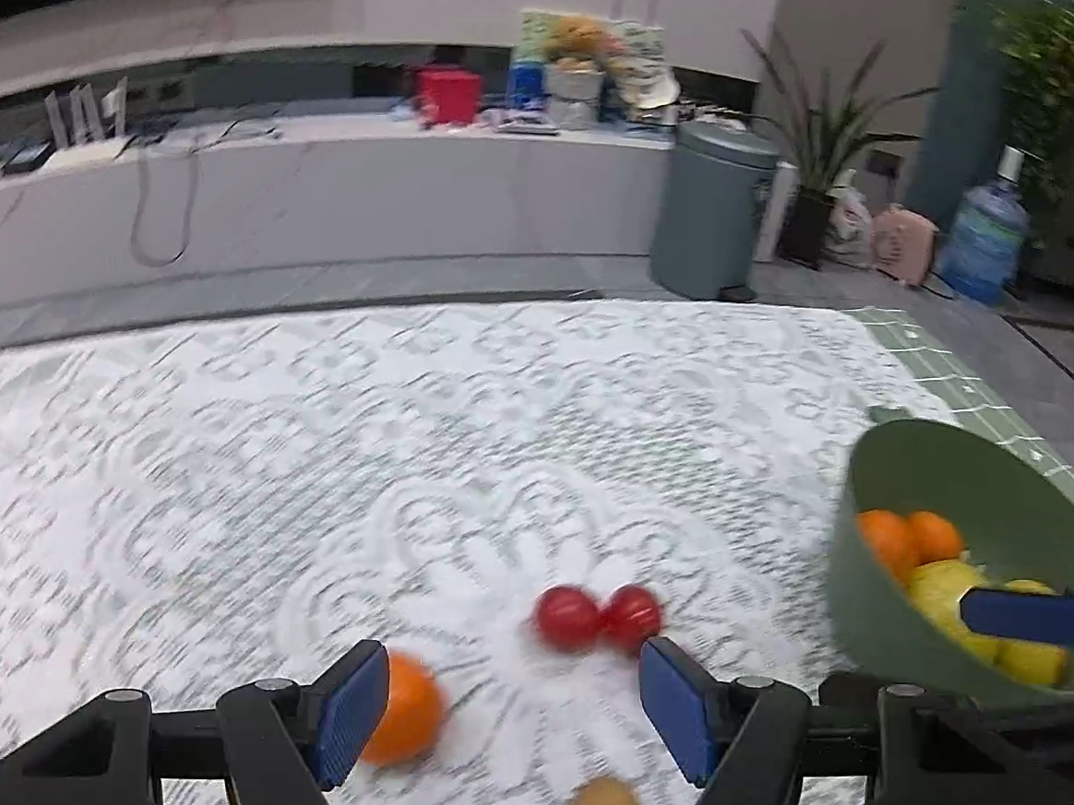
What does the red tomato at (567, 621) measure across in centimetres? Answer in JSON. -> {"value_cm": 3.1}
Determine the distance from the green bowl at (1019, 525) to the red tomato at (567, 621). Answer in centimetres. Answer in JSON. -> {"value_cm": 30.0}
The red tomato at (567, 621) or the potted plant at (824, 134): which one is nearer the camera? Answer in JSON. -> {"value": "red tomato"}
